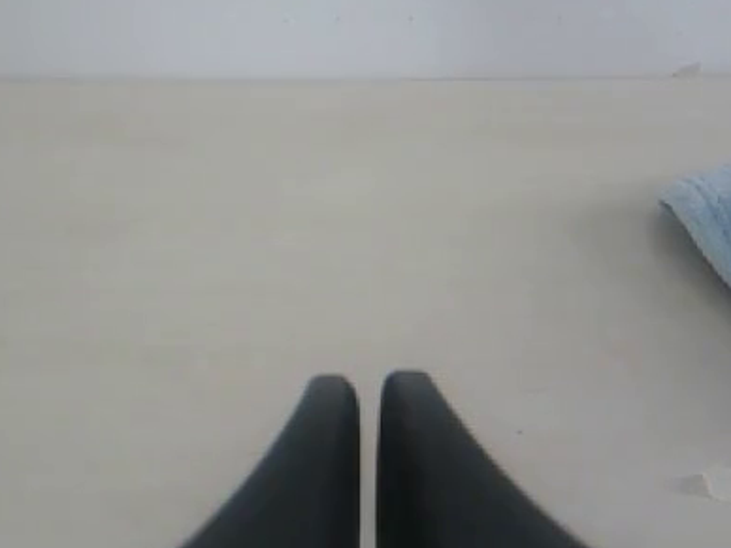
(1) Determine whether the white fleck at (726, 484) is positioned at a distance of less than 90 centimetres from the camera. (yes/no)
Solution: yes
(2) Find the distance between pixel (543, 19) and the camera. No need to be exact. Don't use digits.
Solution: sixty-six centimetres
(3) Need depth of pixel (80, 275) from the camera. No need to be exact. Don't use digits.
Solution: forty-six centimetres
(4) What's the camera depth reading for pixel (622, 243)? No need to be exact. Don't use digits.
Solution: fifty centimetres
(5) Who's farther from the camera here, pixel (123, 85) or pixel (134, 370)?
Solution: pixel (123, 85)
(6) What's the distance to pixel (613, 53) from the camera position? No need to be exact. Don't use digits.
Solution: sixty-eight centimetres
